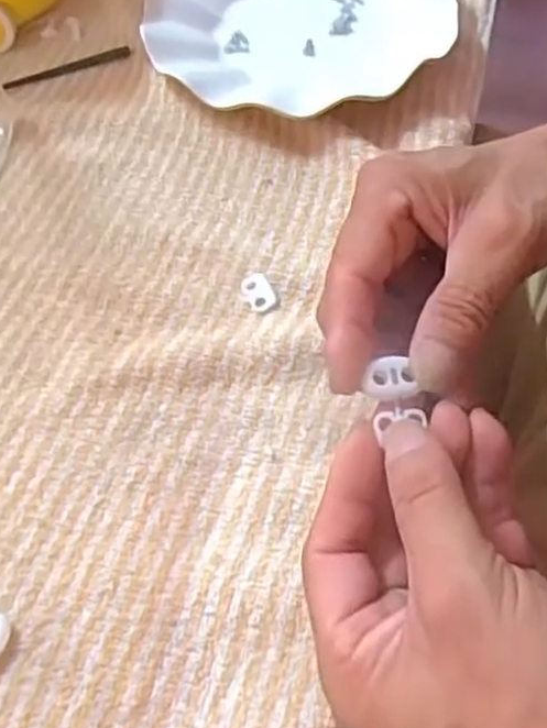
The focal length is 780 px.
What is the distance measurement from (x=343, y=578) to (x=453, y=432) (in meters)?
0.058

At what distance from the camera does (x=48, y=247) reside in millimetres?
395

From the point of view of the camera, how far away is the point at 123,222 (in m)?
0.397

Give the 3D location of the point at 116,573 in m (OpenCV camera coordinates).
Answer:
(-0.058, 0.075, 0.317)

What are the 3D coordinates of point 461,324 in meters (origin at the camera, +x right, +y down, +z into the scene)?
(0.066, -0.014, 0.268)

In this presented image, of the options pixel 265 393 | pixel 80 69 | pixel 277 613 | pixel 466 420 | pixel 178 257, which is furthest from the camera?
pixel 80 69

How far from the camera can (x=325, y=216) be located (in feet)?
1.267

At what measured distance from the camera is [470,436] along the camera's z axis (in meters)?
0.264

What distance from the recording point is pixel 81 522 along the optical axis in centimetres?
32.8

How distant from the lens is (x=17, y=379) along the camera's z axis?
0.361 meters

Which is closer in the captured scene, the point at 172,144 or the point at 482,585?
the point at 482,585

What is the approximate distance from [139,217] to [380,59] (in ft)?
0.530

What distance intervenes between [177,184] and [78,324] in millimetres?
93

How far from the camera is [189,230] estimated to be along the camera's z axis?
0.389 metres

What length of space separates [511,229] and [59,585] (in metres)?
0.213

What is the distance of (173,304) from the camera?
37.1 cm

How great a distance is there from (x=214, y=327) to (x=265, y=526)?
9.3 centimetres

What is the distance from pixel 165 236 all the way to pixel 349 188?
0.097 metres

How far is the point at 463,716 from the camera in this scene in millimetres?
212

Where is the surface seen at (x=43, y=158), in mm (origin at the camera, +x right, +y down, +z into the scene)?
(-126, -114, 423)

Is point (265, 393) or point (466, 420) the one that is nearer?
point (466, 420)

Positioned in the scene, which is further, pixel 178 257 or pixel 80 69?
pixel 80 69

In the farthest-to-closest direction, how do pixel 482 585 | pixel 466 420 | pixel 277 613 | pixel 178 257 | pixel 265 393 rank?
pixel 178 257 → pixel 265 393 → pixel 277 613 → pixel 466 420 → pixel 482 585
